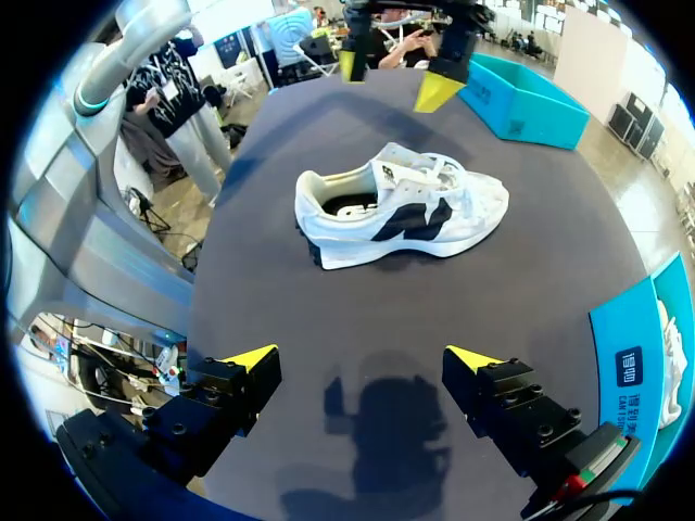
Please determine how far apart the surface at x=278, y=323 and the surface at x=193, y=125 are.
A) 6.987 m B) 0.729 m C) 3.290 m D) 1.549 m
D) 1.549 m
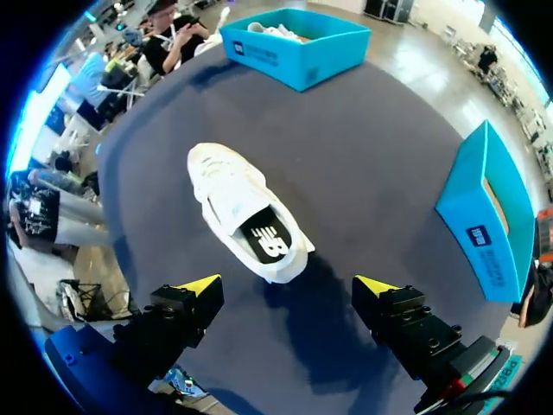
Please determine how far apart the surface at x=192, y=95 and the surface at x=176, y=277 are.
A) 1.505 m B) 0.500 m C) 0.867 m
B) 0.500 m
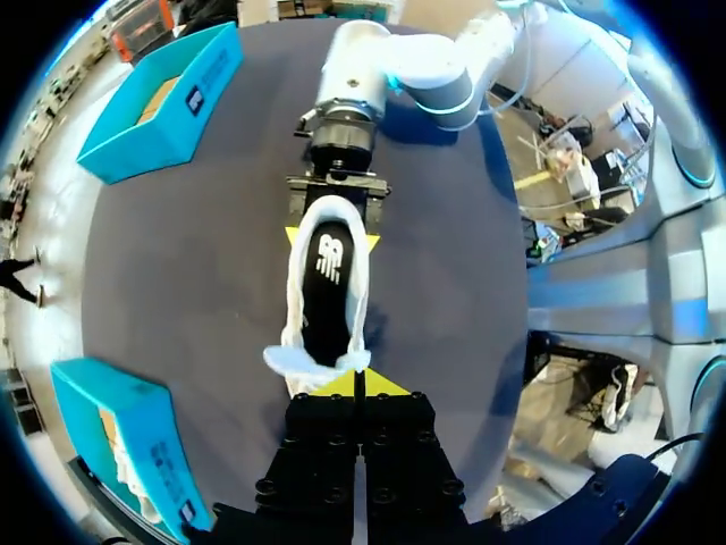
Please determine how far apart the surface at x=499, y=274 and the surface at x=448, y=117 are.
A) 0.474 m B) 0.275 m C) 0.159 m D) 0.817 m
B) 0.275 m
